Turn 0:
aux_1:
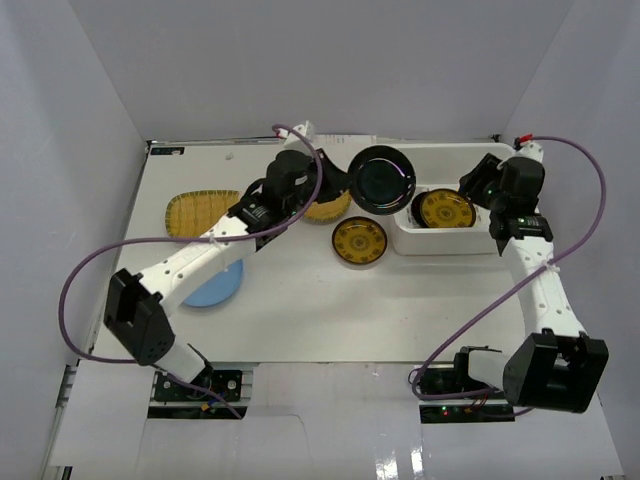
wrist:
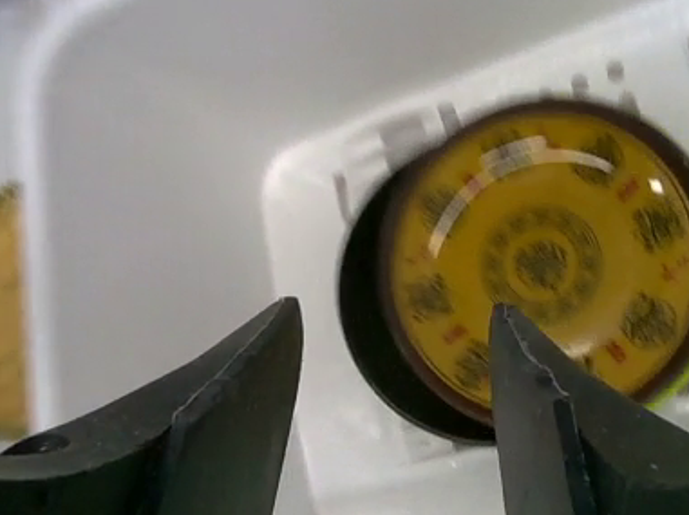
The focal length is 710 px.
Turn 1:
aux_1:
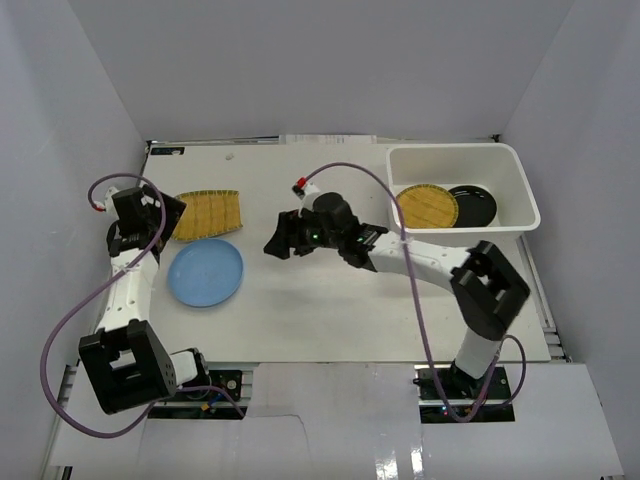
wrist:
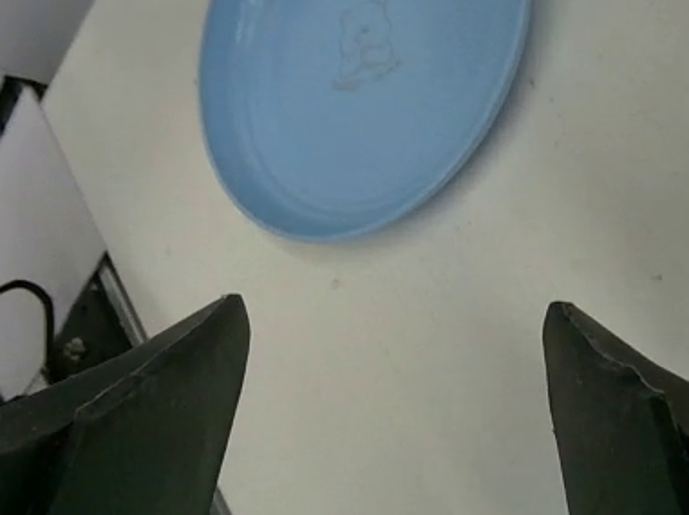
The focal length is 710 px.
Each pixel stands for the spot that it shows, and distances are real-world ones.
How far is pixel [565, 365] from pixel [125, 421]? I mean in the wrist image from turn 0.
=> about 61mm
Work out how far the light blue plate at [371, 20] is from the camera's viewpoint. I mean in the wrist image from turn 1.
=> about 344mm
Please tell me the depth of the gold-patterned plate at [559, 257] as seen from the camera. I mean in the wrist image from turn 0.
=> about 298mm
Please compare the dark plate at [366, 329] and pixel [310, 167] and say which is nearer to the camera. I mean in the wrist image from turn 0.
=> the dark plate at [366, 329]
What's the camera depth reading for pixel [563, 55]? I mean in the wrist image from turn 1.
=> about 278mm
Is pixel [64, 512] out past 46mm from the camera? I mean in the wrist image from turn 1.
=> yes
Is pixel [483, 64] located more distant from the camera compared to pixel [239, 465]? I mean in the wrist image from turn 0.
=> yes
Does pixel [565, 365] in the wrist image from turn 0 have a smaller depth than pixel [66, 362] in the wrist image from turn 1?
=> yes
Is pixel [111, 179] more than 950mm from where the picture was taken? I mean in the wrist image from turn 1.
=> no
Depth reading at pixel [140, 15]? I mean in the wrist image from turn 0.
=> about 307mm
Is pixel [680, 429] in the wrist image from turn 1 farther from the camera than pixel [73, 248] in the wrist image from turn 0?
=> no
